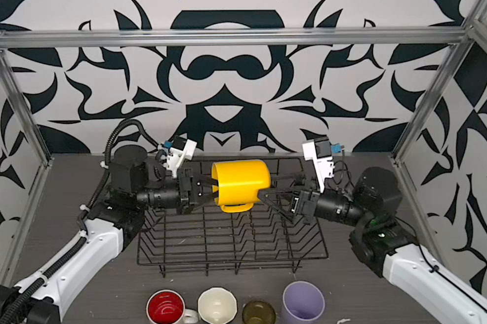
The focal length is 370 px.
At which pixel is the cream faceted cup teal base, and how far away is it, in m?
(218, 309), 0.878 m
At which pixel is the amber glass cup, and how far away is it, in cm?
(259, 318), 87.6 cm
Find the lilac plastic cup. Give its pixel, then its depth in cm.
(303, 300), 81.4 cm
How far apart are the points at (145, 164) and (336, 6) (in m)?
0.643
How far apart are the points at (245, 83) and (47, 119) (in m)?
0.612
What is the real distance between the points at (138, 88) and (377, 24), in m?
0.662
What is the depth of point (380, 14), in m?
0.928
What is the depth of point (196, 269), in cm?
96.9
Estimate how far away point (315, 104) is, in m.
1.144
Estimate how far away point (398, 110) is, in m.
1.151
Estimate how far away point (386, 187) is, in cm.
58.4
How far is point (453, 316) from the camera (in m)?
0.487
